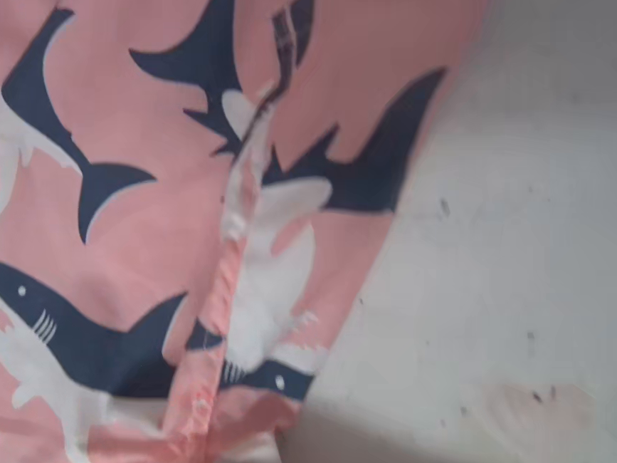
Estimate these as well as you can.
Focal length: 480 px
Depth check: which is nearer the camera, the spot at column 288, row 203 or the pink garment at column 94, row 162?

the spot at column 288, row 203

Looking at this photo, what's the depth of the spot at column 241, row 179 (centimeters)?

about 17.2 centimeters

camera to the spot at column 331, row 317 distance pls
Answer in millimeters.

about 198 millimeters

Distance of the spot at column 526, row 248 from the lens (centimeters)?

about 20.5 centimeters

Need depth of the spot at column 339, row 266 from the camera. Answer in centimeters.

about 18.5 centimeters

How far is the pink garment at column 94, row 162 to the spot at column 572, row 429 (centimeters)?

about 21.4 centimeters

